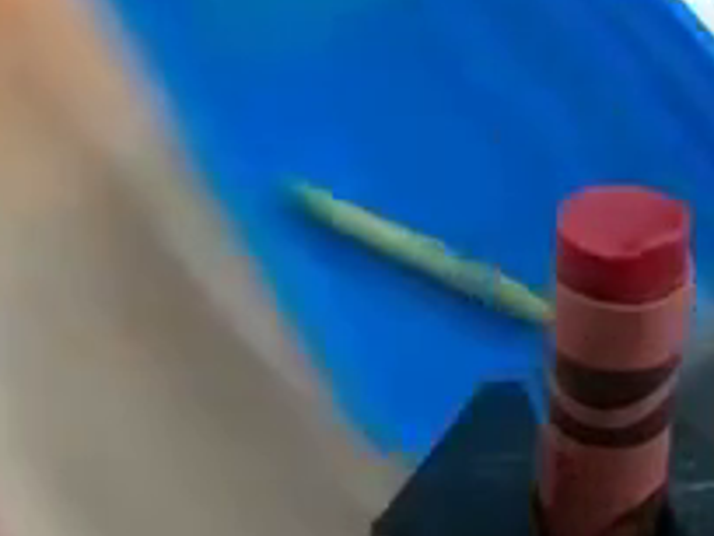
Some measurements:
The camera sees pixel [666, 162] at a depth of 27.9 cm.
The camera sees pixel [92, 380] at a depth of 28.6 cm.
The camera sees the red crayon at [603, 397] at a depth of 7.3 cm.
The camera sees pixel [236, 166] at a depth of 30.3 cm.
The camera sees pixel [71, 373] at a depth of 28.7 cm.
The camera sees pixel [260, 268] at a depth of 29.1 cm.
